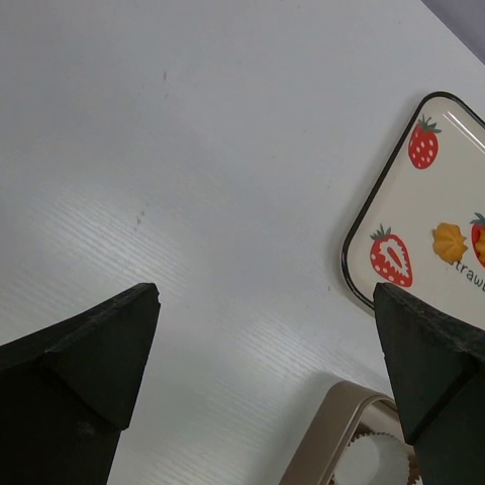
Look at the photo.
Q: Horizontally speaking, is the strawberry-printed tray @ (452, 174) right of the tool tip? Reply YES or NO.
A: YES
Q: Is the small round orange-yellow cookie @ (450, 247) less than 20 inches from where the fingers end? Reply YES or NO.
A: YES
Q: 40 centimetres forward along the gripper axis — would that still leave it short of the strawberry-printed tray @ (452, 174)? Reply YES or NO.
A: NO
